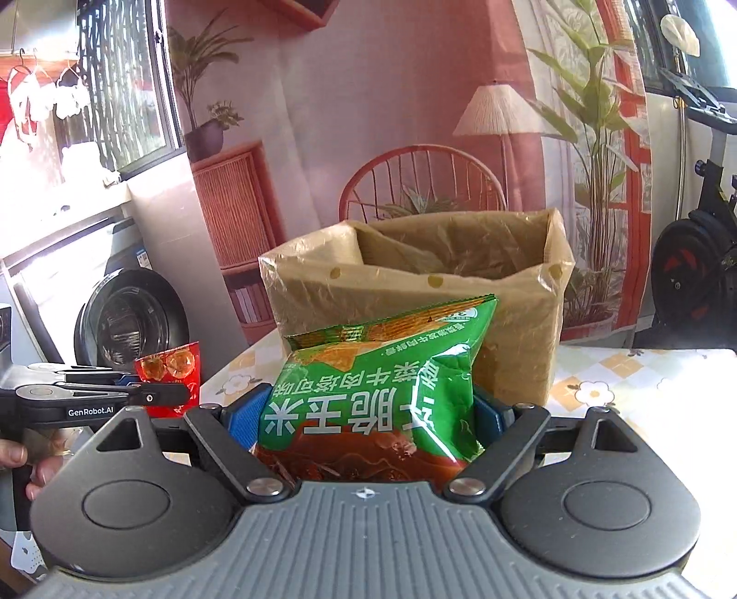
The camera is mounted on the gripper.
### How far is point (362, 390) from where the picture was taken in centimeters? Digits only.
10.9

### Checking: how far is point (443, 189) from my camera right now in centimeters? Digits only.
75.3

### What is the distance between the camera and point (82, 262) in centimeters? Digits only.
85.3

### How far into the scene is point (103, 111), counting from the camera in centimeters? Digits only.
115.8

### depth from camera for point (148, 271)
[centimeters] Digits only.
105.2

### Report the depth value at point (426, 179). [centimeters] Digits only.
74.5

